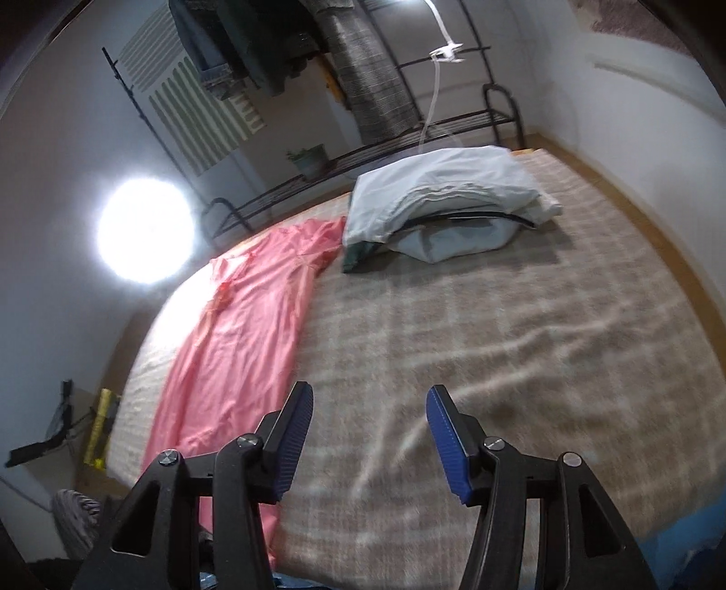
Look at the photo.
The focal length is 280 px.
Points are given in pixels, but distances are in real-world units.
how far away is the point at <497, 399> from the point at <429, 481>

8 centimeters.

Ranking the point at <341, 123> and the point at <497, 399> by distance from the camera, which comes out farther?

The point at <341, 123>.

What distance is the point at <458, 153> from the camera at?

37 centimeters.

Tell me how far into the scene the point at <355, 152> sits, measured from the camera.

109 centimeters.

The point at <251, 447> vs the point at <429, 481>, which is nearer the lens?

The point at <251, 447>.

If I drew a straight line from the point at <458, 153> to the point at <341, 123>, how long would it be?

117 centimeters.

